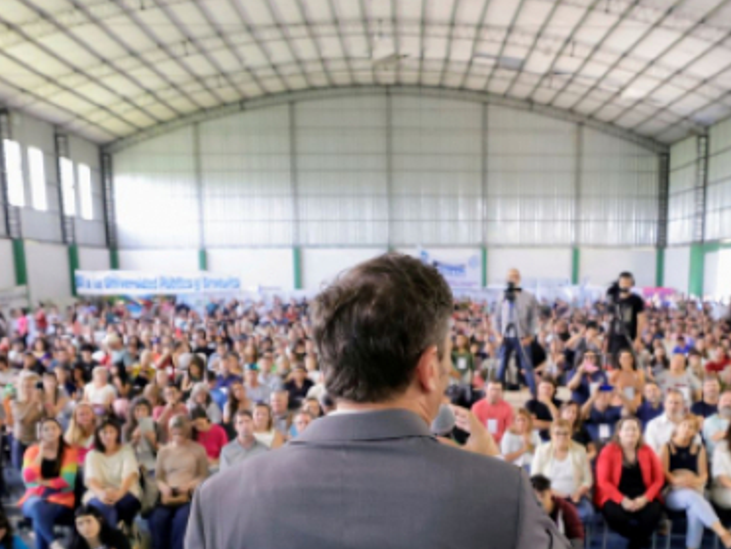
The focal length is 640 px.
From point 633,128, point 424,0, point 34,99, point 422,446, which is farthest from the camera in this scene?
point 633,128

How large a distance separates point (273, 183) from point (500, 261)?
1035cm

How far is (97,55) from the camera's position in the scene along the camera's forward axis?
2116 cm

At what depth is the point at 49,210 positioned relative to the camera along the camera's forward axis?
25979 mm

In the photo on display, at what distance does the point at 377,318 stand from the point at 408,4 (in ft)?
66.7

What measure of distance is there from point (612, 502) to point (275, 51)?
838 inches

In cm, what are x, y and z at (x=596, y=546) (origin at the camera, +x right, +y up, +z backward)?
(203, -237, -525)

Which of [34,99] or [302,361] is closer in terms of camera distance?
[302,361]

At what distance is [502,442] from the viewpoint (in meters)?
5.44

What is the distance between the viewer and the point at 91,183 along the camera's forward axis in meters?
29.0

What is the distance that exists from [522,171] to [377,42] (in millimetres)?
8972

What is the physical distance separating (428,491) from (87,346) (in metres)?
12.6

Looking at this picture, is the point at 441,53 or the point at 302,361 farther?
the point at 441,53

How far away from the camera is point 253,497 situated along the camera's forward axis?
3.00 feet

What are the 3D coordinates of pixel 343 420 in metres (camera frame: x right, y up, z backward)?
(-0.03, -0.21, -0.92)

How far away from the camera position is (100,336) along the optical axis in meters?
13.6

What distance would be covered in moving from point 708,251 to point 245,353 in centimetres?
2205

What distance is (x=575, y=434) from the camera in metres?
5.91

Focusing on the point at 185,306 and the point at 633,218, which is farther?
the point at 633,218

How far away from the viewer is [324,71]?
2597 cm

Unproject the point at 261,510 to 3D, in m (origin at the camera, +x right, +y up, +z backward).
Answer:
(-0.15, -0.34, -0.90)

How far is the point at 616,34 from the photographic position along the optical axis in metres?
19.2

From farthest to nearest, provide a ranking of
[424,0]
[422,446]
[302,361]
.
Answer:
[424,0], [302,361], [422,446]
